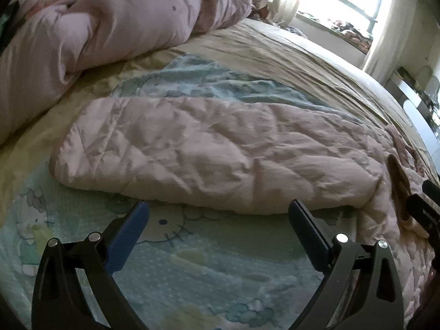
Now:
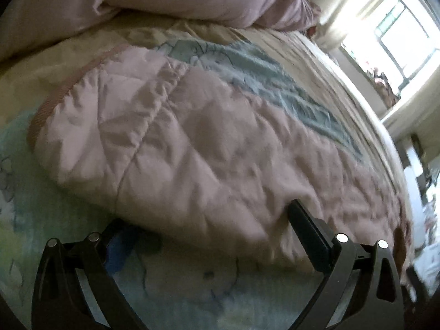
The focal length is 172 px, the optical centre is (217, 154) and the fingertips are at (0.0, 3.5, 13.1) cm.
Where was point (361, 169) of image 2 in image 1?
[306, 115]
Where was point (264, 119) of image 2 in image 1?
[182, 110]
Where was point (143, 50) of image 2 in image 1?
[100, 100]
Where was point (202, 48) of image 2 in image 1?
[142, 80]
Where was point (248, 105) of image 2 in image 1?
[169, 106]
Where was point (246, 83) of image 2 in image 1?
[179, 90]
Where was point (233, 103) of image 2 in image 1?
[156, 110]
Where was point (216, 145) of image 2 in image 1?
[143, 138]
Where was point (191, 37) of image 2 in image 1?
[136, 72]
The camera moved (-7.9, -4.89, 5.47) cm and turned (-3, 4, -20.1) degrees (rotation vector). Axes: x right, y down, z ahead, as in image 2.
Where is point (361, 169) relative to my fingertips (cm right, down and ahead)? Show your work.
In image 1: (306, 115)
Lens distortion: too large to triangulate
Depth by eye ≈ 19.2 cm
Right of the camera ≈ 22.0 cm
Down from the camera ≈ 2.4 cm
Offset = (right, down, depth) - fingertips = (22.0, 2.4, 19.2) - (0.0, 3.5, 13.1) = (22.0, -1.1, 6.1) cm
Between the fingers? no
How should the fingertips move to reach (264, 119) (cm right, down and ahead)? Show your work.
In image 1: (182, 110)
Lens distortion: small
With the camera's turn undone = (182, 110) rotated by (3, -4, 20.1) degrees = (188, 88)
Shift in x = 188 - 264 = -76 px
Pixels from centre = 188 - 217 = -29 px
Depth = (focal length · move right - pixels from centre · move ahead) / shift = (172 · (-7.9) - (-29) · 5.47) / (-76) = (-1358.8 - (-158.63)) / (-76) = -1200.17 / (-76) = 15.8 cm
Right of the camera ≈ 4.5 cm
Down from the camera ≈ -3.4 cm
Offset = (right, down, depth) - fingertips = (4.5, -3.4, 15.8) - (0.0, 3.5, 13.1) = (4.5, -6.9, 2.7) cm
Between the fingers? no
